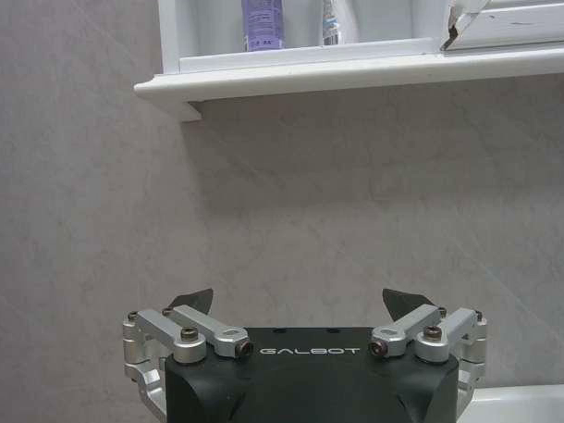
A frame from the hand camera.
The picture puts the spot at (501, 254) at a depth of 0.463 meters.
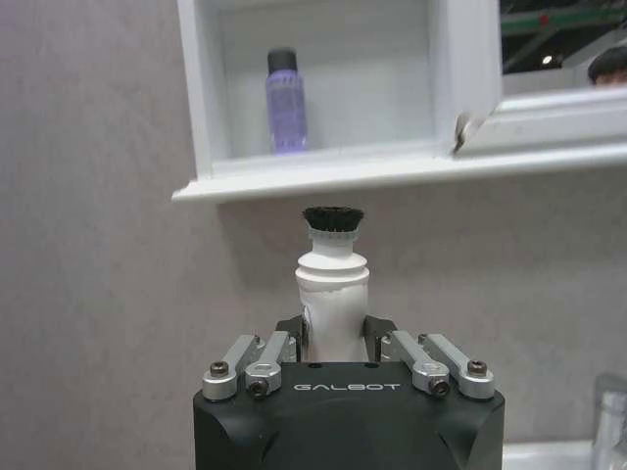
The picture puts the spot at (146, 230) at a depth of 0.552 meters.
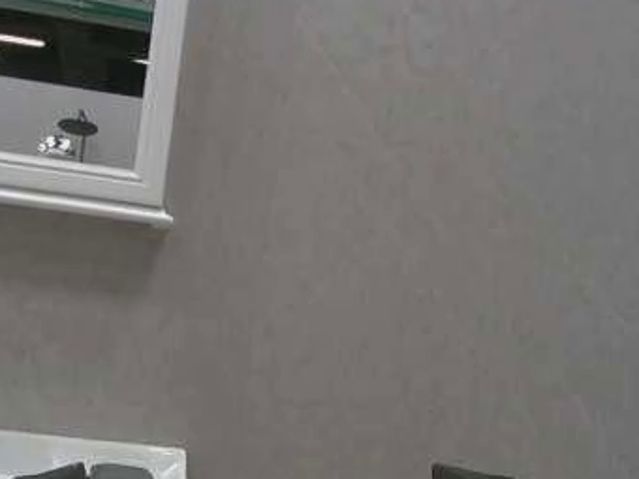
The picture puts the spot at (335, 275) at a depth of 1.300 meters.
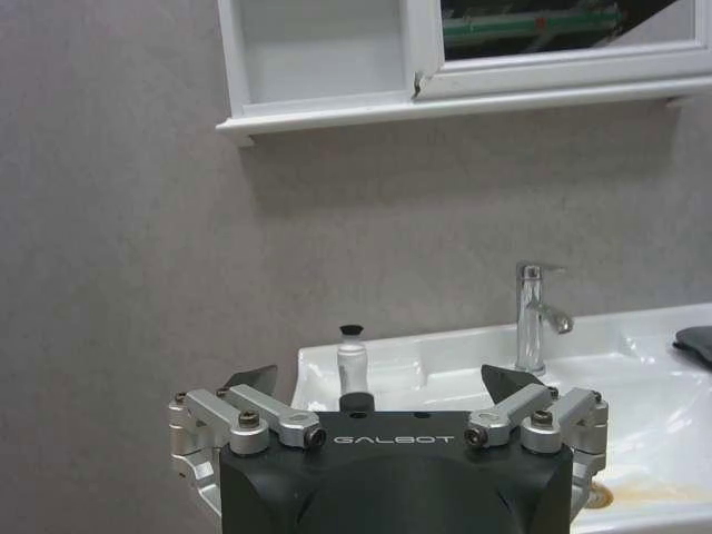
The picture puts the spot at (397, 223) at a depth of 0.792 meters.
